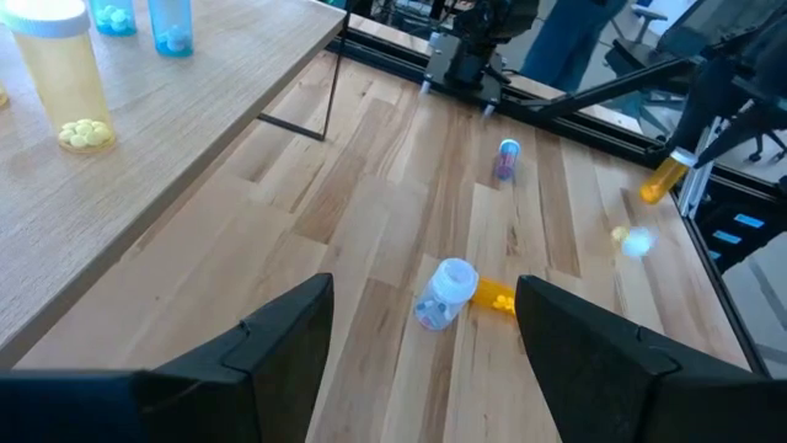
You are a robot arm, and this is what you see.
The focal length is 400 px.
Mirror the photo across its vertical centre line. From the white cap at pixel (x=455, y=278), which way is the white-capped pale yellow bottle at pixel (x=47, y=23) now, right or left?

Right.

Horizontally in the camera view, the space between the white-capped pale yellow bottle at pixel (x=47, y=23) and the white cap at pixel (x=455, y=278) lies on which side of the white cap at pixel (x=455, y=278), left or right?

Left.

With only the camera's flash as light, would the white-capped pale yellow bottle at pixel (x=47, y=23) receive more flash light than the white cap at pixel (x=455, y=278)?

Yes.

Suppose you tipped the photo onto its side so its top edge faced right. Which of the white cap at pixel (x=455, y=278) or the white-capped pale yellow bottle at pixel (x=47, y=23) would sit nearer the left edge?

The white cap.

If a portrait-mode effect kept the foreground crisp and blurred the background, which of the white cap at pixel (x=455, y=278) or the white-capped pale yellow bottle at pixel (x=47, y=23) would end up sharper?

The white-capped pale yellow bottle.

